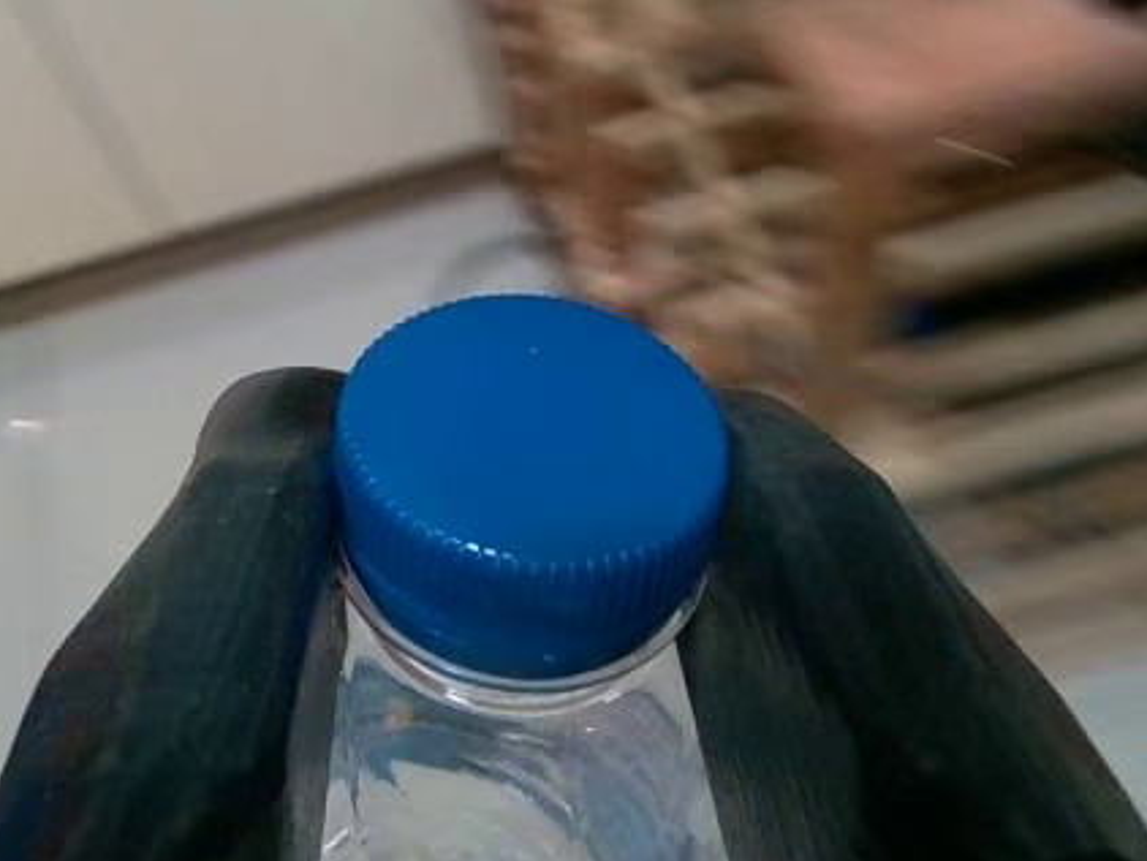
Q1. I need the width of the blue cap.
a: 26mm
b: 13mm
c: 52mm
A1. a

